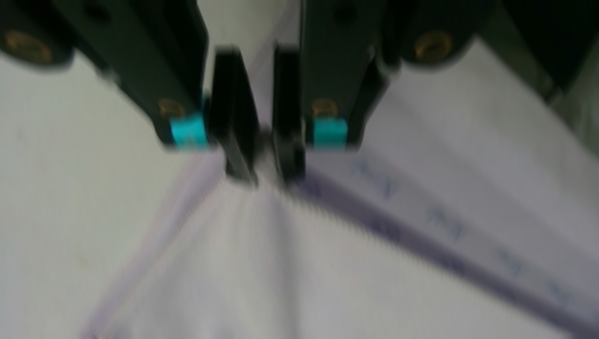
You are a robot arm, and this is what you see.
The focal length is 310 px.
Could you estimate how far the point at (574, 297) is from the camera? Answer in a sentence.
Its depth is about 8.0 inches.
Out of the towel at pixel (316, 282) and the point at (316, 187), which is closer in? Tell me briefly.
The point at (316, 187), it seems.
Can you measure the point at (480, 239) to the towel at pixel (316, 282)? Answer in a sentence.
I get 3.8 inches.
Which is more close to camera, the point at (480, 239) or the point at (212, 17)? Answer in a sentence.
It's the point at (212, 17).
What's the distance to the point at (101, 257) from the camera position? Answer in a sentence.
That's 7.0 inches.
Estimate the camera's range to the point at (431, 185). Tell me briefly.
5.9 inches.
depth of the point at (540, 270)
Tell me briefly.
Estimated at 7.4 inches.
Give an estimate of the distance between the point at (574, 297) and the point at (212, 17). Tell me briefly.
Looks like 10.6 inches.
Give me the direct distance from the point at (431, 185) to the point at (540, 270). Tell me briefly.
Approximately 4.2 inches.
